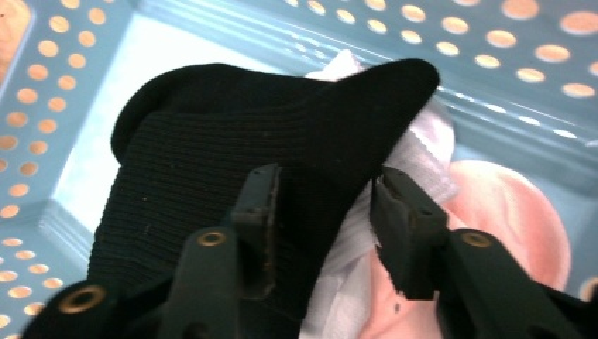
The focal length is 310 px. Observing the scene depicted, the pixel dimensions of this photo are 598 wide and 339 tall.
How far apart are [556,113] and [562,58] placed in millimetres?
34

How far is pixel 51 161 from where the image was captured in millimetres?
199

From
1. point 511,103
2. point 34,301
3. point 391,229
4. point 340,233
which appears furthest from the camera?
point 34,301

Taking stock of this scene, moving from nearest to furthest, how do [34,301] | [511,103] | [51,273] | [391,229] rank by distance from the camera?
1. [391,229]
2. [511,103]
3. [34,301]
4. [51,273]

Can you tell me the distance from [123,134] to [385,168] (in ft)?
0.477

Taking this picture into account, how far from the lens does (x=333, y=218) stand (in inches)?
3.71

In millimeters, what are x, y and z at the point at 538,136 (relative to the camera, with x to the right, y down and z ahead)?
(97, -13, 123)

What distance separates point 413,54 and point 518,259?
8.9 cm

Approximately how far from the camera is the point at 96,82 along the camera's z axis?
0.658ft

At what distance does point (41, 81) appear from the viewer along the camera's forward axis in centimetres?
17.6

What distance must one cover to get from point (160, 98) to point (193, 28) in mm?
51

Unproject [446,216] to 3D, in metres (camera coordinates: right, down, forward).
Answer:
(0.033, 0.011, 0.068)

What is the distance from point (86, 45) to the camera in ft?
0.614

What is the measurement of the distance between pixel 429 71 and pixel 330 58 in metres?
0.070

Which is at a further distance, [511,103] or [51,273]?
[51,273]

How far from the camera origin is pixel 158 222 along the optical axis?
129 millimetres

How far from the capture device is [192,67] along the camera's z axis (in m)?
0.168

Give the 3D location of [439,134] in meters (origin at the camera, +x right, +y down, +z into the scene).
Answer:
(0.057, -0.014, 0.125)

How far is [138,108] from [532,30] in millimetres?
175

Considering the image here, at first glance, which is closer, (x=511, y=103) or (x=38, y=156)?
(x=511, y=103)

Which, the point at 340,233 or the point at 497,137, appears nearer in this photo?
the point at 340,233

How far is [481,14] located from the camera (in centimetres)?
9.3

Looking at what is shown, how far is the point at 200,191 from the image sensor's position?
12.3 cm
